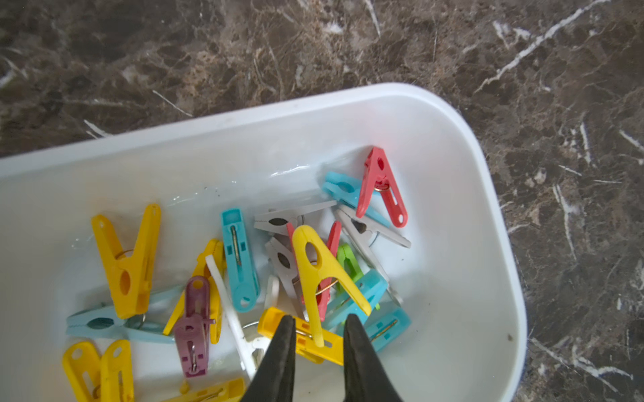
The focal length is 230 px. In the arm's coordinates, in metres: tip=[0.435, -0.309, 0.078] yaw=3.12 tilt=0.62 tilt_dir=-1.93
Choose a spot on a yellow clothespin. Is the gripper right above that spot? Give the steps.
Yellow clothespin: at (326, 275)
Spot straight below the gripper: (307, 307)
Offset right in the image ≈ 0.009 m
Offset up in the image ≈ 0.016 m
Image right, in the arm's axes = (cos(yaw), sin(yaw)) = (cos(3.12), sin(3.12)) = (-1.000, 0.022)
Image up, in the arm's axes = (-sin(yaw), cos(yaw)) = (-0.022, -1.000)
Move = offset right · image right + offset up · image up = 0.009 · (-1.000, 0.022) + 0.016 · (-0.022, -1.000) = (-0.009, -0.016) m
New position = tip + move = (0.435, -0.309) + (-0.009, -0.016) = (0.426, -0.325) m
Length of the move = √((-0.009)² + (-0.016)²) = 0.018 m
Lined up (within 0.02 m)? 0.018 < 0.02, so yes
